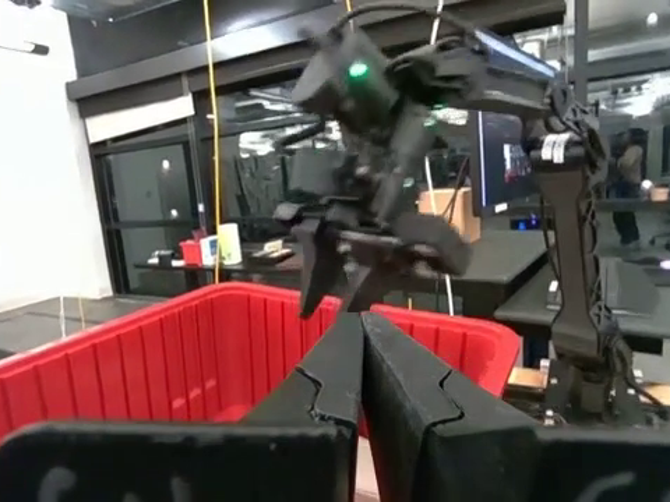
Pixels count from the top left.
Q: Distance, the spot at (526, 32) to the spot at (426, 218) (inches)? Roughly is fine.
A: 144
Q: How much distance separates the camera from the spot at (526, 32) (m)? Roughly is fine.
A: 3.37
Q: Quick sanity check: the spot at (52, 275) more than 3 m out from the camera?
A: Yes
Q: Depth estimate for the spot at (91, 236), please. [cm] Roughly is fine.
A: 495
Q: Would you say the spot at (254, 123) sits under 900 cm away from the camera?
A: Yes
